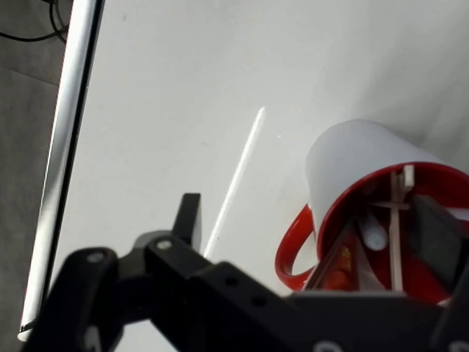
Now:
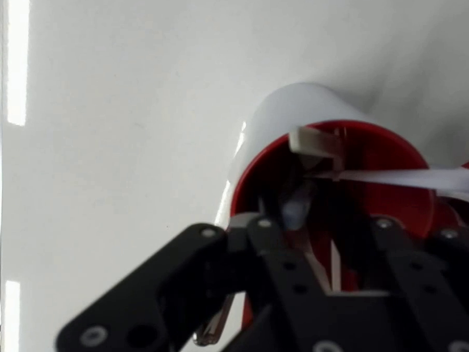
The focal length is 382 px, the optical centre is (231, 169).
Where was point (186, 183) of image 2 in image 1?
[242, 199]
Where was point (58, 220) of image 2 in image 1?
[117, 225]
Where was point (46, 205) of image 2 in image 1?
[108, 210]
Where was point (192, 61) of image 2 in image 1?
[264, 92]
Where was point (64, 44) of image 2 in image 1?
[151, 68]
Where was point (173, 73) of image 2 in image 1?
[245, 100]
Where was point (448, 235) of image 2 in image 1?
on the gripper
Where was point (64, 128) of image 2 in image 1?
[138, 141]
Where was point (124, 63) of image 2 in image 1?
[203, 88]
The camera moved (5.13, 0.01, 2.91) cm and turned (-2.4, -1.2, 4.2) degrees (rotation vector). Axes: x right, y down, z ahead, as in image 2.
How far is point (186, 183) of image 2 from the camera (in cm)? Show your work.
In image 1: (242, 199)
Lens distortion: small
Without the rotation = (242, 199) rotated by (2.4, 1.2, -4.2) degrees = (252, 182)
Parallax in x = 252 − 186 = 66 px
Pixels from centre = 252 − 231 = 21 px
Depth = (focal length × move right − pixels from centre × move ahead) / parallax = (382 × 5.13 − 21 × 2.91) / 66 = (1959.66 − 61.11) / 66 = 1898.55 / 66 = 28.8 cm
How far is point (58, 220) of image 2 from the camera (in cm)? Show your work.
In image 1: (117, 225)
Lens distortion: small
Without the rotation = (117, 225) rotated by (2.4, 1.2, -4.2) degrees = (130, 216)
Parallax in x = 130 − 58 = 72 px
Pixels from centre = 130 − 231 = -101 px
Depth = (focal length × move right − pixels from centre × move ahead) / parallax = (382 × 5.13 − (-101) × 2.91) / 72 = (1959.66 − (-293.91)) / 72 = 2253.57 / 72 = 31.3 cm
